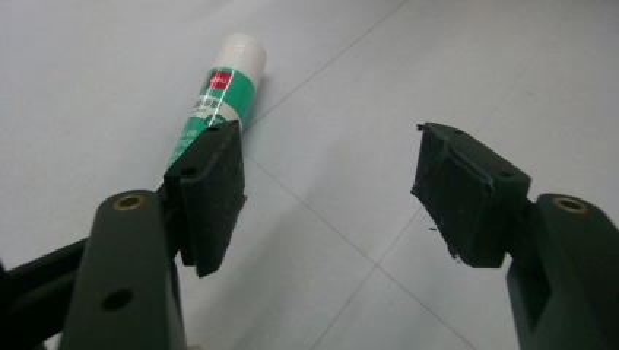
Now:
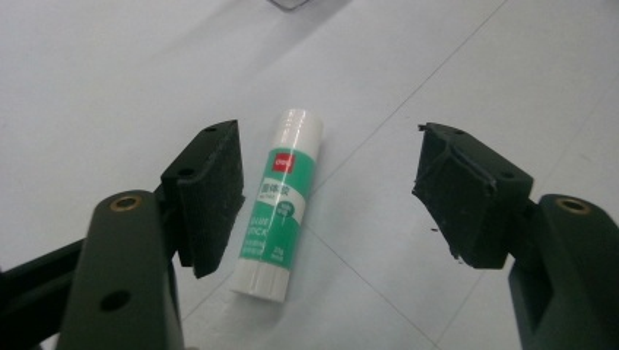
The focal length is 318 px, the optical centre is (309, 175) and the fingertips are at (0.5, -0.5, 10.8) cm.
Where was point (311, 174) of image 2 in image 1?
[251, 98]
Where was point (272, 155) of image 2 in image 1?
[208, 74]
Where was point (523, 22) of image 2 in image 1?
out of view
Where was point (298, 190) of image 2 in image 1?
[235, 109]
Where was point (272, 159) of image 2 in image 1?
[208, 78]
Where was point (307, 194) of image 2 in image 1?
[246, 117]
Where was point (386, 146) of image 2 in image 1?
[333, 82]
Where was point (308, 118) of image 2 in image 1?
[250, 44]
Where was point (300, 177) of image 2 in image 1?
[239, 97]
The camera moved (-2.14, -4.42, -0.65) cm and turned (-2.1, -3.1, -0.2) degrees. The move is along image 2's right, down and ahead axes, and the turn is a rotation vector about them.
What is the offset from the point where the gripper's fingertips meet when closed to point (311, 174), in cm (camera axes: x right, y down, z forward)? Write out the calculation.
In image 1: (251, 98)
Lens distortion: small
Corrected for the turn = (251, 98) rotated by (2.1, 3.1, 0.2) degrees = (268, 86)
Parallax in y = 86 - 174 = -88 px
Pixels from centre = 86 - 175 = -89 px
Depth = (focal length * move down - pixels from centre * move ahead) / parallax = (318 * (-4.42) - (-89) * (-0.65)) / (-88) = (-1405.56 - 57.85) / (-88) = -1463.41 / (-88) = 16.6 cm
Right of the camera = (x - centre x) * depth / focal length = (311 - 309) * 16.6 / 318 = 0.1 cm
Down from the camera = (y - centre y) * depth / focal length = (174 - 175) * 16.6 / 318 = -0.1 cm
From the fingertips = (right, down, depth) - fingertips = (0.1, -0.1, 16.6) - (0.5, -0.5, 10.8) = (-0.4, 0.4, 5.8) cm
If I closed now, would that point be between the fingertips? no
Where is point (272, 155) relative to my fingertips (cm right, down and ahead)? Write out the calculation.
In image 1: (208, 74)
Lens distortion: small
Corrected for the turn = (208, 74) rotated by (2.1, 3.1, 0.2) degrees = (226, 62)
Parallax in y = 62 - 155 = -93 px
Pixels from centre = 62 - 175 = -113 px
Depth = (focal length * move down - pixels from centre * move ahead) / parallax = (318 * (-4.42) - (-113) * (-0.65)) / (-93) = (-1405.56 - 73.45) / (-93) = -1479.01 / (-93) = 15.9 cm
Right of the camera = (x - centre x) * depth / focal length = (272 - 309) * 15.9 / 318 = -1.9 cm
Down from the camera = (y - centre y) * depth / focal length = (155 - 175) * 15.9 / 318 = -1.0 cm
From the fingertips = (right, down, depth) - fingertips = (-1.9, -1.0, 15.9) - (0.5, -0.5, 10.8) = (-2.4, -0.5, 5.1) cm
If I closed now, would that point be between the fingertips? no
